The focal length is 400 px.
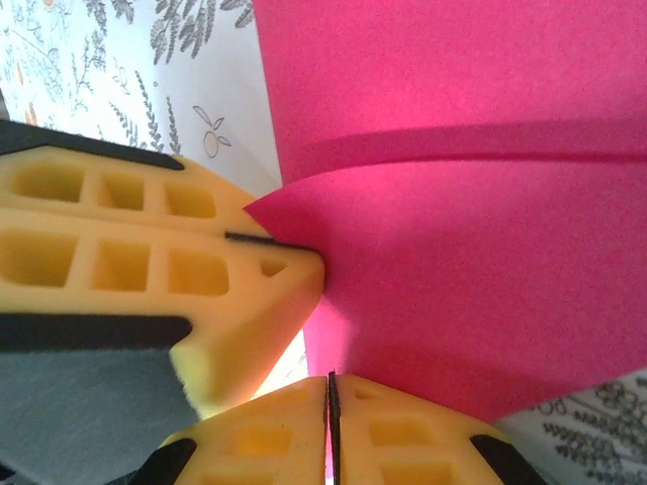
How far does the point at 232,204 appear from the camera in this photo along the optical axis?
8.4 cm

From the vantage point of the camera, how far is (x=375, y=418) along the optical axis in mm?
69

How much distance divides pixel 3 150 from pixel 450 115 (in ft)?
0.25

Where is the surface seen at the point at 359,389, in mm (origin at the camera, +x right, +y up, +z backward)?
(7, -30, -81)

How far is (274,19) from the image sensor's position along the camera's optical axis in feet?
0.28

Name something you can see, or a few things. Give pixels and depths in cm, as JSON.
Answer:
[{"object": "table", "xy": [152, 61], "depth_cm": 13.5}]

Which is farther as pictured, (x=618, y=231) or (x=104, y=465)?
(x=104, y=465)

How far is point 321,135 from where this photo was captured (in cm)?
8.2

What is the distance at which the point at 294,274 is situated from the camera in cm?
7.7

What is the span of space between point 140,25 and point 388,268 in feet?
0.41

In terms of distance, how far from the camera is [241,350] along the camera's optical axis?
66mm

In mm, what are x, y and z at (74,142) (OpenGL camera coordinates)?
(-51, 20, -78)

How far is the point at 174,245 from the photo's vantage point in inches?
2.70

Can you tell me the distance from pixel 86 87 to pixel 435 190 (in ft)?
0.69

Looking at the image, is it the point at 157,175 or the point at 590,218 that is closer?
the point at 590,218

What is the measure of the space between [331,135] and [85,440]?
6.9 centimetres

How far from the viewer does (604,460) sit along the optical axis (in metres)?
0.06
